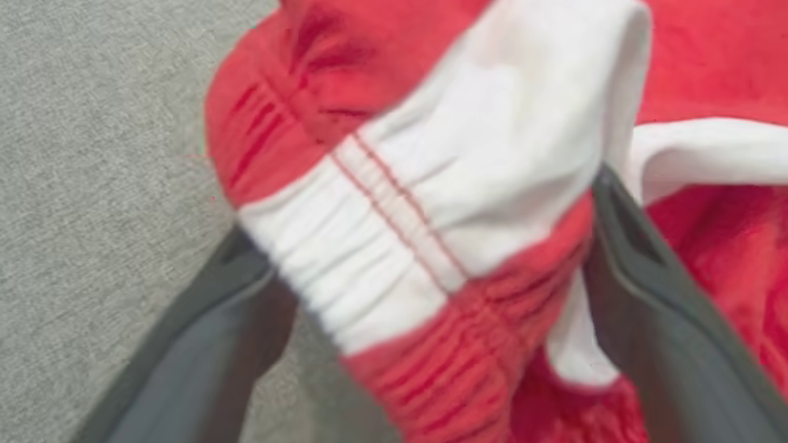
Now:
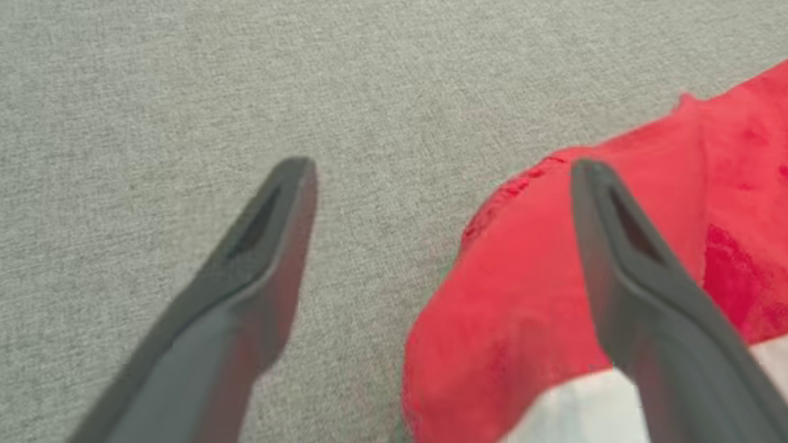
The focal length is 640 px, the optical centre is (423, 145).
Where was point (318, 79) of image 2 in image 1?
[33, 65]
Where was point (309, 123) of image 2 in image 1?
[22, 122]
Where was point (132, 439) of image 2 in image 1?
on the gripper
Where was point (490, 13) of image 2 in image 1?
out of view
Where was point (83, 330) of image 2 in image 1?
out of view
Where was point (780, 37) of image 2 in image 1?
out of view
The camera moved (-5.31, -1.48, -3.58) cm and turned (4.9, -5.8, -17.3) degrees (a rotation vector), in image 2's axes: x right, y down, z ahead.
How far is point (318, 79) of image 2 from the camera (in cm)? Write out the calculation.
Same point in image 1: (33, 65)
Lens distortion: small
Without the rotation = (33, 65) rotated by (-4.9, 5.8, 17.3) degrees = (151, 26)
Disparity in x = 151 - 318 = -167 px
Pixels from centre = 151 - 423 = -272 px
Depth = (focal length · move right - pixels from centre · move ahead) / disparity = (640 · (-5.31) - (-272) · (-3.58)) / (-167) = (-3398.4 - 973.76) / (-167) = -4372.16 / (-167) = 26.2 cm
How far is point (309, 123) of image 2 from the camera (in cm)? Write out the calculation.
Same point in image 1: (22, 122)
Lens distortion: small
Without the rotation = (22, 122) rotated by (-4.9, 5.8, 17.3) degrees = (124, 74)
Disparity in x = 124 - 309 = -185 px
Pixels from centre = 124 - 423 = -299 px
Depth = (focal length · move right - pixels from centre · move ahead) / disparity = (640 · (-5.31) - (-299) · (-3.58)) / (-185) = (-3398.4 - 1070.42) / (-185) = -4468.82 / (-185) = 24.2 cm
